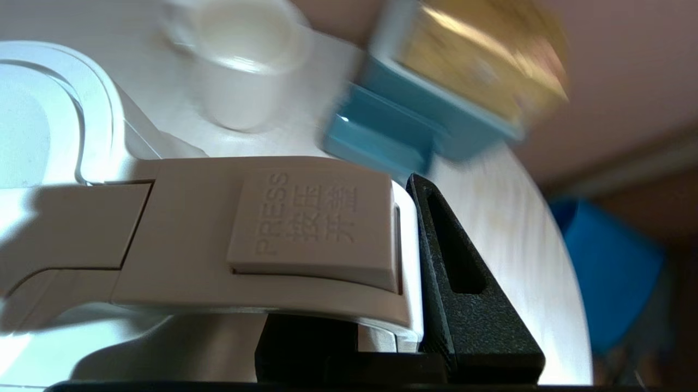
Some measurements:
(1) Estimate the camera's range to the spot at 405,94. In cm, please. Round it.
Solution: 33 cm from the camera.
(2) I'm wondering how far the spot at 369,73 is from the spot at 316,146. In cm, please. Round it.
Solution: Somewhere around 9 cm.
(3) How far off is the spot at 383,116 from the spot at 539,220 (cm)? Round it.
Solution: Around 24 cm, point to point.
(4) Compare the depth of the spot at 539,220 and the spot at 279,121; which is closer to the camera?
Solution: The spot at 279,121.
(5) Under 70 cm from the camera, the spot at 369,73? (yes/no)
Solution: yes
(6) Under 20 cm from the camera, the spot at 316,146? (yes/no)
Solution: no
